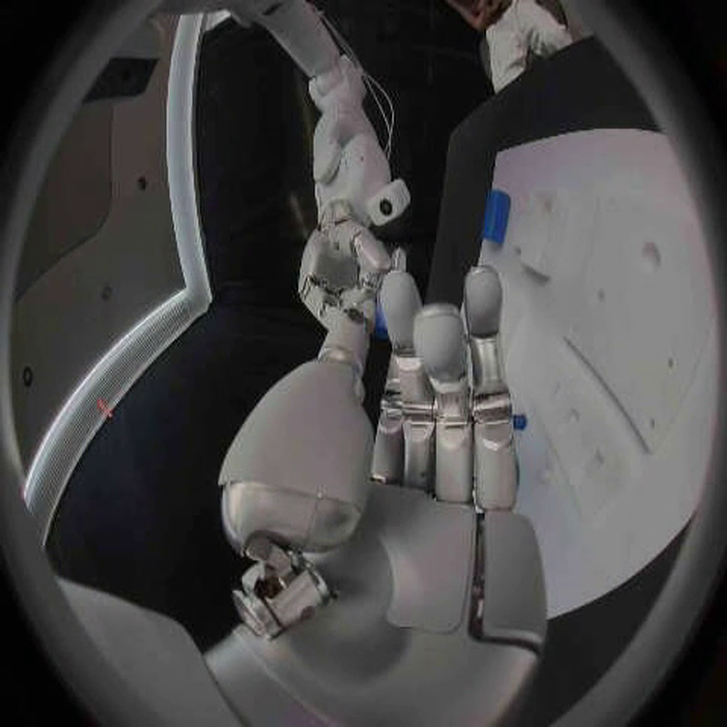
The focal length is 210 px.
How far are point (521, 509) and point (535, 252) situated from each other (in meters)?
0.215

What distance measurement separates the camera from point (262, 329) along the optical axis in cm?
149.8

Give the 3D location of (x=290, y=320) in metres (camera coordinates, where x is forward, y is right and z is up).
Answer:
(1.589, -0.618, 0.258)

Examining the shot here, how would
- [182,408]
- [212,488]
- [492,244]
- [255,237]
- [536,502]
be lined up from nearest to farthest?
[536,502] → [492,244] → [212,488] → [182,408] → [255,237]

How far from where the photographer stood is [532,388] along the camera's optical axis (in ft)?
0.583

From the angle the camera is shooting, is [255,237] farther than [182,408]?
Yes

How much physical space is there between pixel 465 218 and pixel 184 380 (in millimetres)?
1628

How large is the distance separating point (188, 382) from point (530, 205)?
162.7cm

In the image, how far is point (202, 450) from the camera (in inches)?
29.55

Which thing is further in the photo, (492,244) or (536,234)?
(492,244)

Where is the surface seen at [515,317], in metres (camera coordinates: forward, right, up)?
(0.217, 0.186, 0.043)

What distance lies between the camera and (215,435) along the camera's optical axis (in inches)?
32.24

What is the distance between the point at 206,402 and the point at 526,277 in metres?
1.362

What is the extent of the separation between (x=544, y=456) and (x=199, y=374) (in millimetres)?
1607

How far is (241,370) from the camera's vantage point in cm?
115.7

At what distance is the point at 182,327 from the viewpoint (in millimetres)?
1521

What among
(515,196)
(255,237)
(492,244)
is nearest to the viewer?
(515,196)

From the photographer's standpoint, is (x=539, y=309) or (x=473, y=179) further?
(x=473, y=179)

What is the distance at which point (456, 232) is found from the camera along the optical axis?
0.453 metres

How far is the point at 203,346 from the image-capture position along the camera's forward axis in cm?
134.3

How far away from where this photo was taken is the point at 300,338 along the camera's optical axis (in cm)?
140.3

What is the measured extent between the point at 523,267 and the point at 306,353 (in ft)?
4.004

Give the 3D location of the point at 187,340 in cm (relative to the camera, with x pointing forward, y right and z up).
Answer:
(141.0, -157.6, 14.1)
